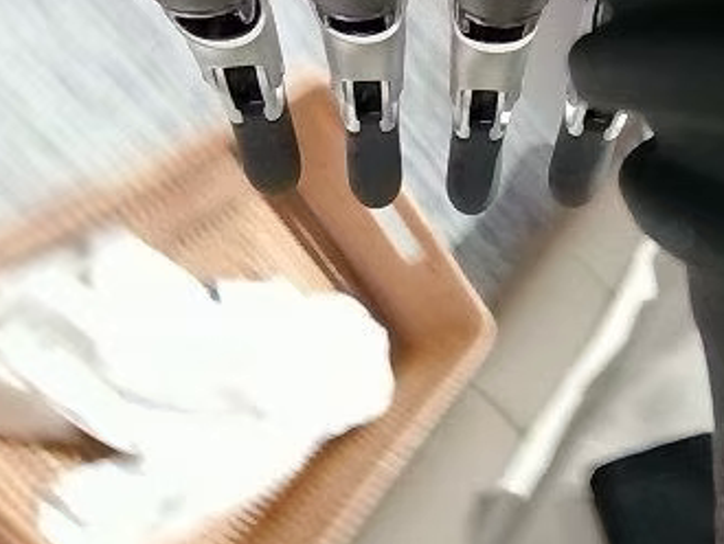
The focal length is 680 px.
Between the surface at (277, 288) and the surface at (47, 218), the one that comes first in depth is the surface at (47, 218).
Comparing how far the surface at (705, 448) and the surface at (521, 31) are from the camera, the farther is the surface at (705, 448).
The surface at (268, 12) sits thirteen centimetres from the camera.
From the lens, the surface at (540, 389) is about sixty-five centimetres away.
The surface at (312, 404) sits fifty-six centimetres from the camera.
